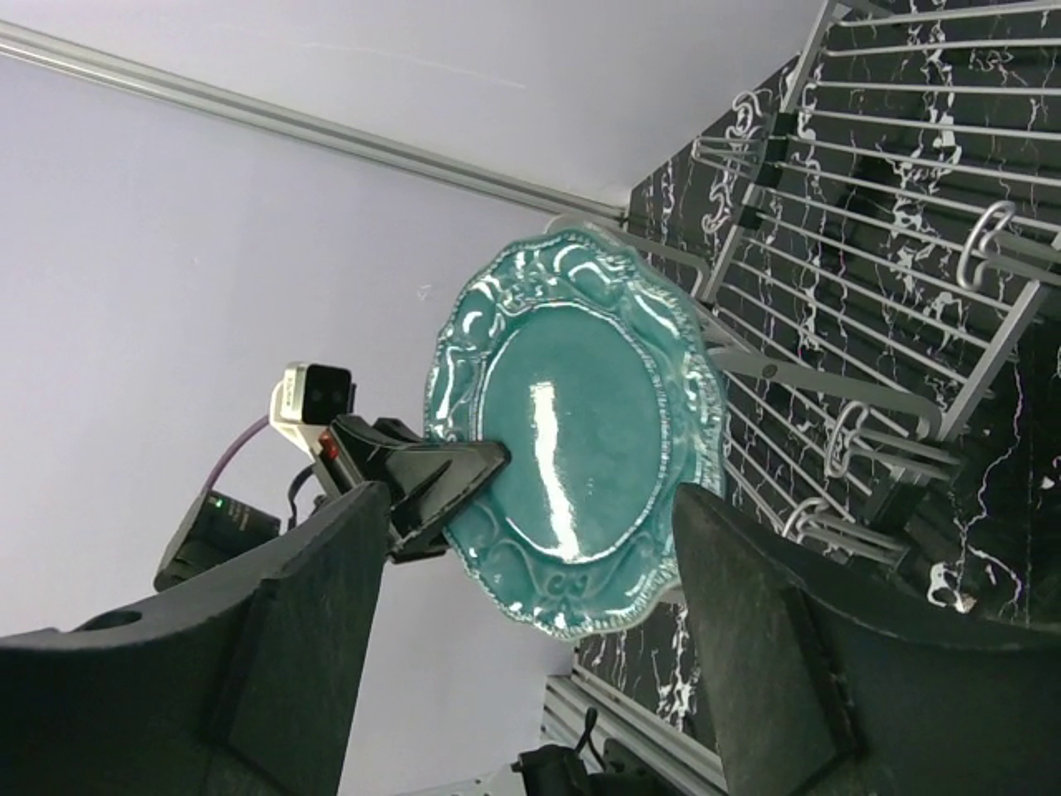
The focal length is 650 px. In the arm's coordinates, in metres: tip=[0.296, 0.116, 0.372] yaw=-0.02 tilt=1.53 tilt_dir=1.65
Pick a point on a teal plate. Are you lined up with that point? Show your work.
Teal plate: at (572, 357)
Spot straight below the gripper: right of the picture
Offset right in the picture ≈ -0.117 m
Offset up in the picture ≈ 0.145 m
Picture right, in the arm's axes = (cos(yaw), sin(yaw)) = (cos(-0.02), sin(-0.02)) = (1.000, -0.020)
Picture up, in the arm's axes = (-sin(yaw), cos(yaw)) = (0.020, 1.000)
Move = offset right × picture right + offset up × picture up = -0.117 × (1.000, -0.020) + 0.145 × (0.020, 1.000) = (-0.114, 0.147) m
New position = tip + move = (0.296, 0.116) + (-0.114, 0.147) = (0.182, 0.263) m
Distance to move = √((-0.114)² + 0.147²) = 0.186 m
Lined up (within 0.02 m)? 0.186 ≥ 0.02, so no
